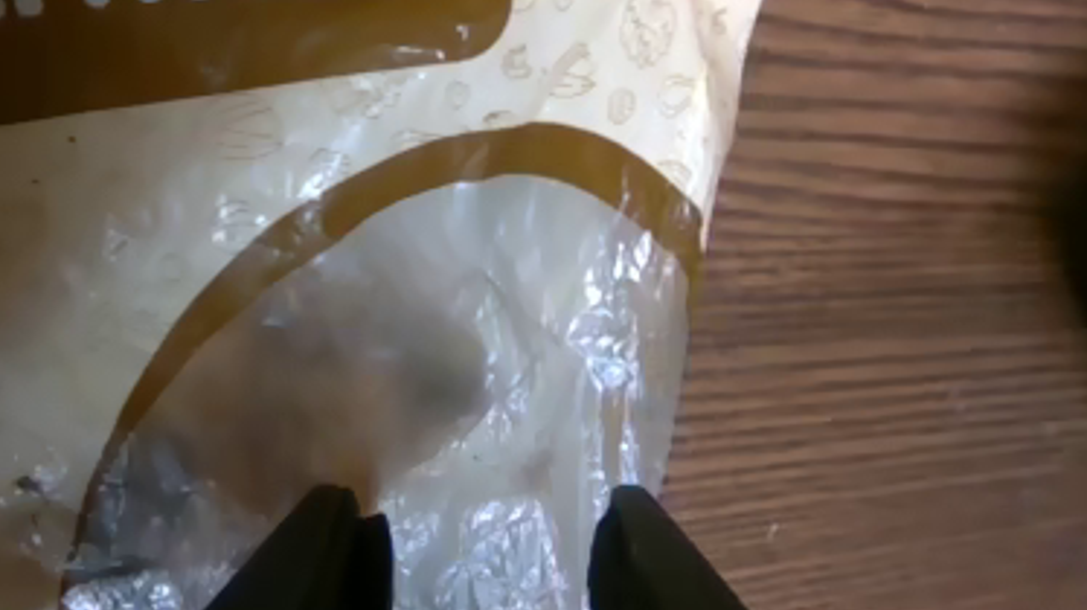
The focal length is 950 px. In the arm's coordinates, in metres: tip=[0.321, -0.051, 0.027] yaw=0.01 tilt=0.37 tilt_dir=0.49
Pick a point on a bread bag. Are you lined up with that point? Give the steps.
Bread bag: pixel (114, 201)
Where the gripper would land: (394, 429)
Error right in the picture ≈ -0.030 m
Error up in the picture ≈ 0.030 m
Picture right, in the arm's axes = (cos(yaw), sin(yaw)) = (cos(0.01), sin(0.01)) = (1.000, 0.010)
Picture up, in the arm's axes = (-sin(yaw), cos(yaw)) = (-0.010, 1.000)
Move = error right × picture right + error up × picture up = -0.030 × (1.000, 0.010) + 0.030 × (-0.010, 1.000) = (-0.030, 0.030) m
Target = tip + move = (0.321, -0.051) + (-0.030, 0.030) = (0.291, -0.021) m
Length of the move = √((-0.030)² + 0.030²) = 0.042 m
Lined up (within 0.02 m)? 0.042 ≥ 0.02, so no
